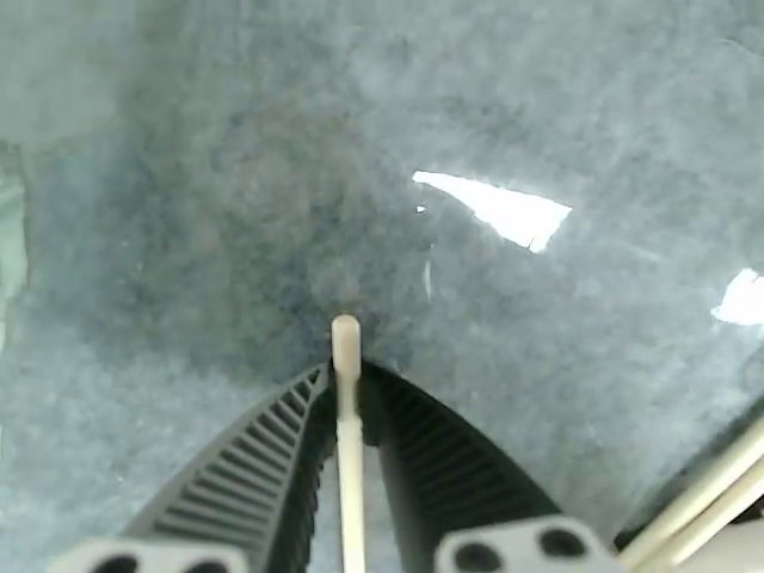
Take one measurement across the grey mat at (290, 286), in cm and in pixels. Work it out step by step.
Physical span ≈ 14.3 cm
Edges: (26, 286), (726, 286)
Span in pixels = 726 - 26 = 700 px
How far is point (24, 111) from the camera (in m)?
0.09
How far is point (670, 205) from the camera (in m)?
0.11
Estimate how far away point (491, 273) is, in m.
0.11
